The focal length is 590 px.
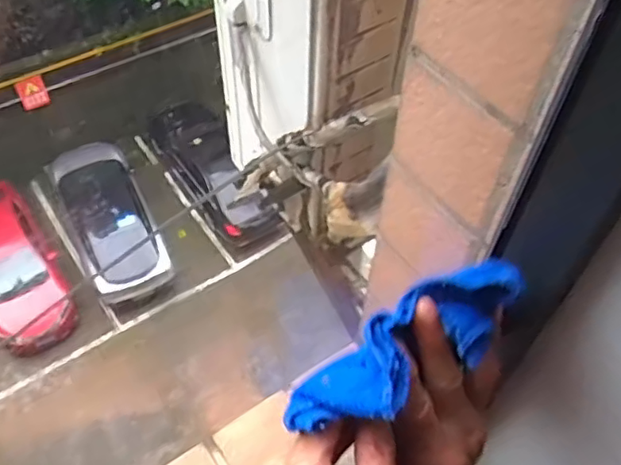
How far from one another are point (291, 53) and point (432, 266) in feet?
1.089

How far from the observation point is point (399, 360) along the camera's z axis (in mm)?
293

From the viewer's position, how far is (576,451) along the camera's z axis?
447 millimetres

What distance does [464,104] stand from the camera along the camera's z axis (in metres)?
0.385

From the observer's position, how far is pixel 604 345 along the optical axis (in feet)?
1.249

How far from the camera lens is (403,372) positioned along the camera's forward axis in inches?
11.53

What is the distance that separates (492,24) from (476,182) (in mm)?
115

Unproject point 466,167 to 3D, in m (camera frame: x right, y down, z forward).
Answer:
(0.109, -0.046, 0.414)

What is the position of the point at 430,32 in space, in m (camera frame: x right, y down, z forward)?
(0.076, -0.128, 0.380)

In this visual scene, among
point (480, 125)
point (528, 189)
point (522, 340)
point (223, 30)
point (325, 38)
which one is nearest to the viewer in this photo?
point (528, 189)

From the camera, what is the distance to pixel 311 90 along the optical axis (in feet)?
2.287

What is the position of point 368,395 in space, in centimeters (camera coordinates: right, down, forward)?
(2.7, 7.6, 27.9)

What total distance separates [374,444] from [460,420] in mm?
68

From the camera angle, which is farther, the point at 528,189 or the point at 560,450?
the point at 560,450

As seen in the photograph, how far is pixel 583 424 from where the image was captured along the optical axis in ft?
1.401

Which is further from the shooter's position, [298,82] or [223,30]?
[223,30]

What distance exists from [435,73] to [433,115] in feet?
0.105

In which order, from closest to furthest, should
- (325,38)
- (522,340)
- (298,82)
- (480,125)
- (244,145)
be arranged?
(480,125)
(522,340)
(325,38)
(298,82)
(244,145)

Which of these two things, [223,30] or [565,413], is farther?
[223,30]

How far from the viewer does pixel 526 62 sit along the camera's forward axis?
32.6 cm

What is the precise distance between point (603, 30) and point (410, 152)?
0.740 feet

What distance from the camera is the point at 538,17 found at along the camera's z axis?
0.304 metres

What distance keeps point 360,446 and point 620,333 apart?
18.4cm
